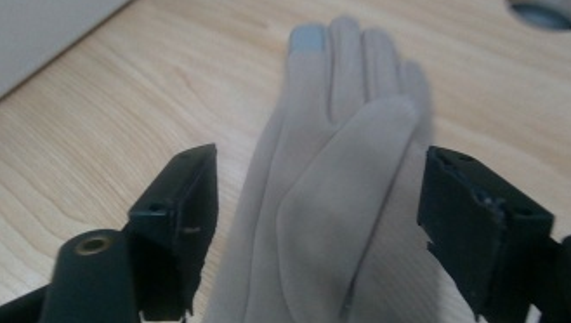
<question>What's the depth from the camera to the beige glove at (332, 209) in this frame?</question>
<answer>around 15.4 centimetres</answer>
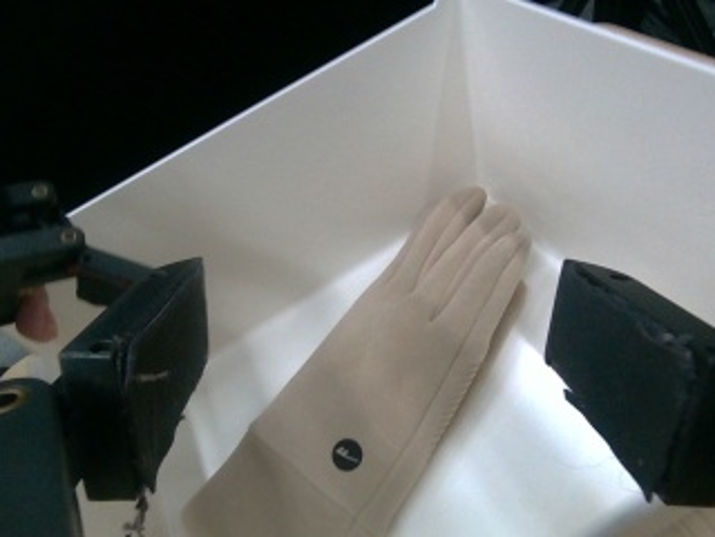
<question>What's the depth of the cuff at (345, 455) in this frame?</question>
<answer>around 23.3 centimetres</answer>
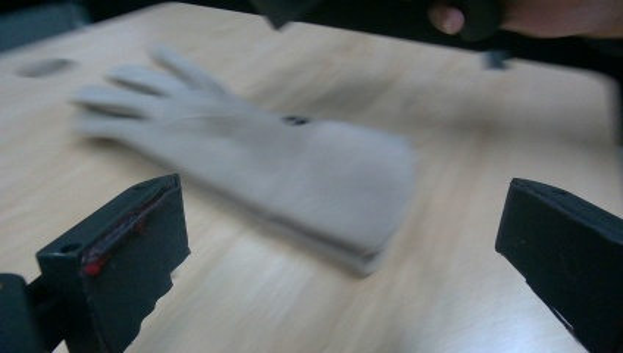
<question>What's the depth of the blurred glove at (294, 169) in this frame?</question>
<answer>around 21.3 centimetres</answer>
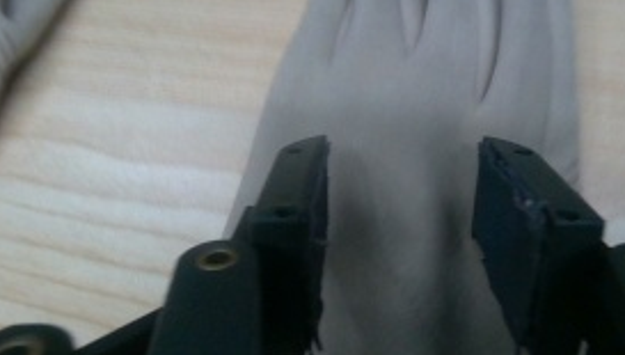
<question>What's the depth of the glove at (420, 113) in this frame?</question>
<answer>around 10.7 centimetres</answer>
